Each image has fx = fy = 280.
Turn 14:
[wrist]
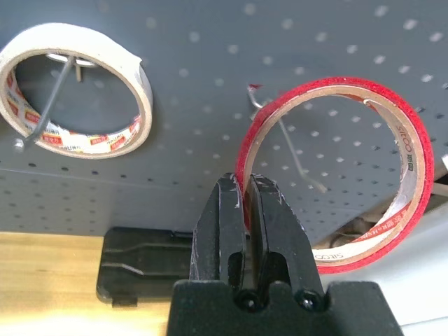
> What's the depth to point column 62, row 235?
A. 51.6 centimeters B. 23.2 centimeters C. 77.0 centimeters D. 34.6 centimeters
D
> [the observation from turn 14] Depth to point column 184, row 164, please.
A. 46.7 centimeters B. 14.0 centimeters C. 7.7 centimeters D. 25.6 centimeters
D
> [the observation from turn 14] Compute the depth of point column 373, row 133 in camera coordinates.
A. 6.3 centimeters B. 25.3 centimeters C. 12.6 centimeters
B
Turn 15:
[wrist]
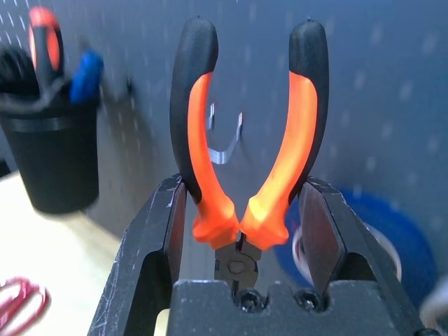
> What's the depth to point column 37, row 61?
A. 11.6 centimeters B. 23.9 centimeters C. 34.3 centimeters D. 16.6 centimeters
B
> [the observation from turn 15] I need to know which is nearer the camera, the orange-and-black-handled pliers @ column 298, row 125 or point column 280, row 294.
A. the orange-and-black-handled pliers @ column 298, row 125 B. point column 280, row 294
B
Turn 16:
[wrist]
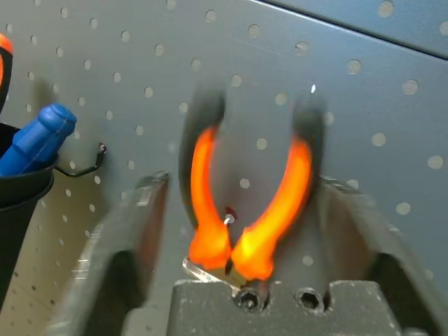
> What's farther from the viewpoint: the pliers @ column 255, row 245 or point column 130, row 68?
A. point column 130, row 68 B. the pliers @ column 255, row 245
A
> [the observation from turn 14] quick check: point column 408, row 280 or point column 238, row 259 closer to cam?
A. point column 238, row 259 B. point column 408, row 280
A
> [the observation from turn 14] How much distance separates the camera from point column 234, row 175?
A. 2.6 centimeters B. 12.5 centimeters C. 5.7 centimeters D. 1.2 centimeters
B
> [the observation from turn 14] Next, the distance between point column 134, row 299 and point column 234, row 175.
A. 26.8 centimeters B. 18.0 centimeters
A
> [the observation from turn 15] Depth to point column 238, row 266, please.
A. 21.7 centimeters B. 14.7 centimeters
B
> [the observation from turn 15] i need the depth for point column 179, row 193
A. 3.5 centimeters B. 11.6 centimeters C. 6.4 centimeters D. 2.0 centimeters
B
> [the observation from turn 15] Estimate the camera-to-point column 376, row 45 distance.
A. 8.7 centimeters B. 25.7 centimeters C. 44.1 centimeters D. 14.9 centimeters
D
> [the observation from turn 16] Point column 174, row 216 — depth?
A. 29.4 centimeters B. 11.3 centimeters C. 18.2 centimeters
C
